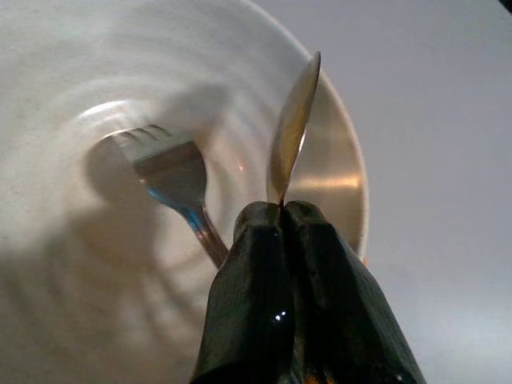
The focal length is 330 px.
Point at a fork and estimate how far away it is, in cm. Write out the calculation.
Location: (166, 159)
Edges: (161, 203), (207, 175)
Size in pixels = √((207 − 161)² + (203 − 175)²) = 54 px
Real size ≈ 2.1 cm
Distance = focal length × real size ÷ size in pixels = 330 × 2.1 ÷ 54 = 12.8 cm
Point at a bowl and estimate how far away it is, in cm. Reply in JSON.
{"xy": [107, 275], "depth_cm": 12.9}
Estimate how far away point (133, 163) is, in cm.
12.0
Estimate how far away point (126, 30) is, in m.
0.125
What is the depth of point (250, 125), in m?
0.150
